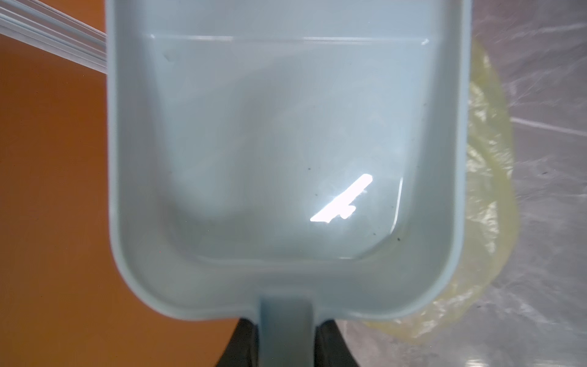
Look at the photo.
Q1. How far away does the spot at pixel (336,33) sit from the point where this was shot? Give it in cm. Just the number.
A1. 8

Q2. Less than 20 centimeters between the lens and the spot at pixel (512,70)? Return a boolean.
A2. False

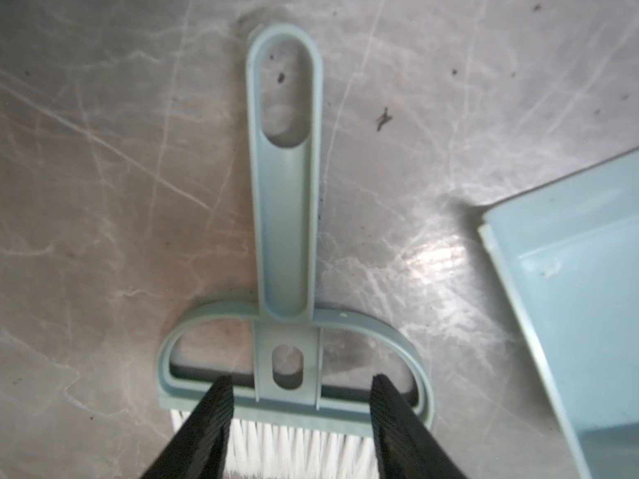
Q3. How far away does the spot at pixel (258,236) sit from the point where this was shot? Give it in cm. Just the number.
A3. 9

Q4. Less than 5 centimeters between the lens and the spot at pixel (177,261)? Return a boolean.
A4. False

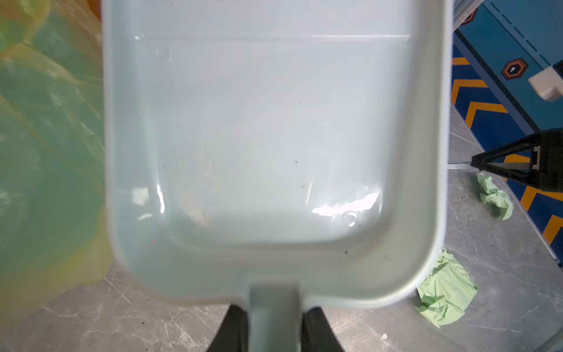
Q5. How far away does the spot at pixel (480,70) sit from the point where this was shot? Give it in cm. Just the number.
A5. 56

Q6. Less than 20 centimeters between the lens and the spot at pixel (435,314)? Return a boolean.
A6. False

